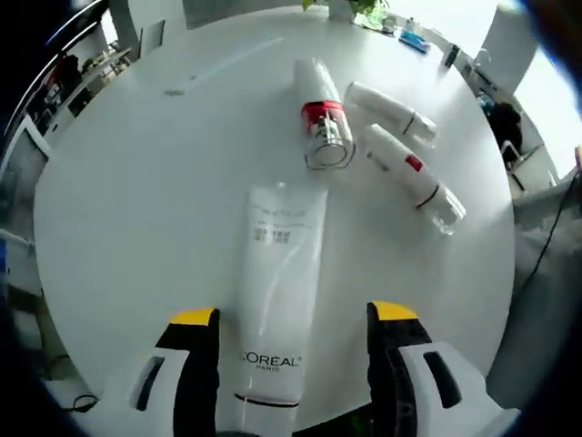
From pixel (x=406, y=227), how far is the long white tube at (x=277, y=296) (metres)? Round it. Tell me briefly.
I get 0.12 m.
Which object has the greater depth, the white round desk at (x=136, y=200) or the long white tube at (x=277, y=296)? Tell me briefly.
The white round desk, by depth.
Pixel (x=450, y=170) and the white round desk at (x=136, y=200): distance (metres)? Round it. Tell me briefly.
0.35 m
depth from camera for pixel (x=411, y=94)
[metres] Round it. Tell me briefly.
Maybe 0.23 m.
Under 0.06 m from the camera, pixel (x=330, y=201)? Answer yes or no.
no
